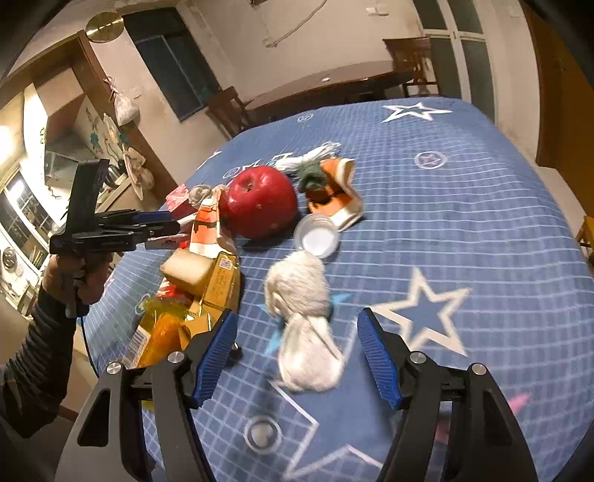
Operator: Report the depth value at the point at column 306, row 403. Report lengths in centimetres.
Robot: Roughly 12.8 cm.
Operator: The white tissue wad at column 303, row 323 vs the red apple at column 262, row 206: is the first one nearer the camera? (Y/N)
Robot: Y.
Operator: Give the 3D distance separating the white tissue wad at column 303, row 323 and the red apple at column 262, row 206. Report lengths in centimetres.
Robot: Roughly 11.8 cm.
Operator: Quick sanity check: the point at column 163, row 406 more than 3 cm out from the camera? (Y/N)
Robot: Y.
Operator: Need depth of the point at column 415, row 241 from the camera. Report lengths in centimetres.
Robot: Roughly 17.6 cm.
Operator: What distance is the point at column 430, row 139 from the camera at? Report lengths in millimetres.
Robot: Roughly 271 mm.
